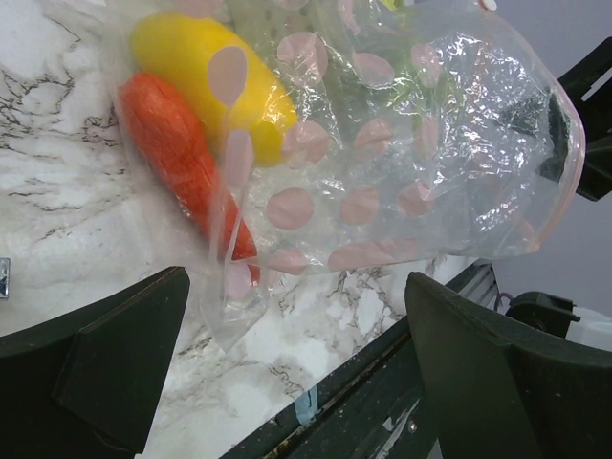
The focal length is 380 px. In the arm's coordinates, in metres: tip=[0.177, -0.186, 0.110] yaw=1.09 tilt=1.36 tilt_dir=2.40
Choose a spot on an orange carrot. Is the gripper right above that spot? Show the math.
Orange carrot: at (164, 128)
Where the gripper would land: (159, 307)
Gap right in the image ≈ -0.031 m
Gap up in the image ≈ 0.085 m
Image right, in the arm's axes = (cos(yaw), sin(yaw)) = (cos(1.09), sin(1.09)) = (0.462, 0.887)
Image up, in the arm's axes = (-sin(yaw), cos(yaw)) = (-0.887, 0.462)
Move = gap right × image right + gap up × image up = -0.031 × (0.462, 0.887) + 0.085 × (-0.887, 0.462) = (-0.090, 0.012) m
Goal = tip + move = (0.177, -0.186) + (-0.090, 0.012) = (0.087, -0.174) m
Distance to move = √((-0.090)² + 0.012²) = 0.091 m
Lined up (within 0.02 m)? 0.091 ≥ 0.02, so no
